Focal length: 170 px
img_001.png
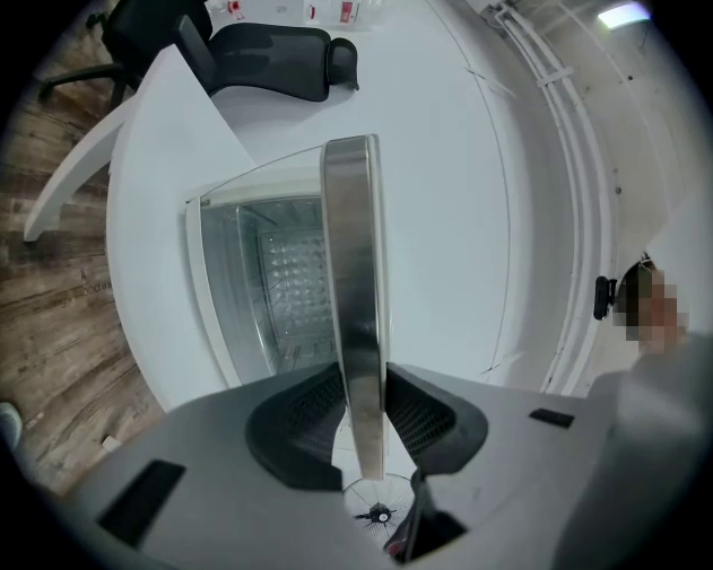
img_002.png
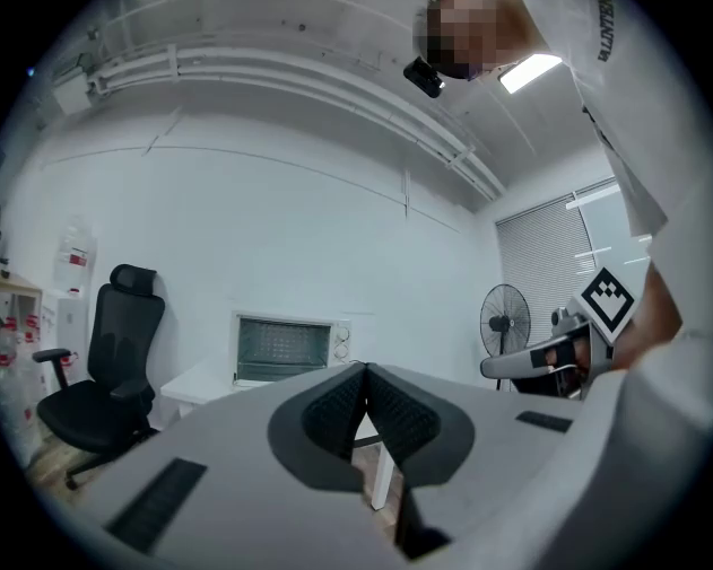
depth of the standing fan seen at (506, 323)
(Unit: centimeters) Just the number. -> 131.2
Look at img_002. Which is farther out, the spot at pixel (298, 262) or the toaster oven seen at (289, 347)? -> spot at pixel (298, 262)
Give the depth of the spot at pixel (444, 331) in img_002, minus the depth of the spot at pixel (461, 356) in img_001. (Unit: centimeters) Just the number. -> 57.0
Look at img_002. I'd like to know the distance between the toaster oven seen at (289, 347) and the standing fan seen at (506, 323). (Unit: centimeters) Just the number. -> 186.1
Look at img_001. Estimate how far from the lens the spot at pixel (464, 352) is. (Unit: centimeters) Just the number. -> 100.3
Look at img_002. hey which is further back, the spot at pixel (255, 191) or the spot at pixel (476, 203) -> spot at pixel (476, 203)
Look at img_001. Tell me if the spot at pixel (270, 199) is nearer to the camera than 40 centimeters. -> Yes
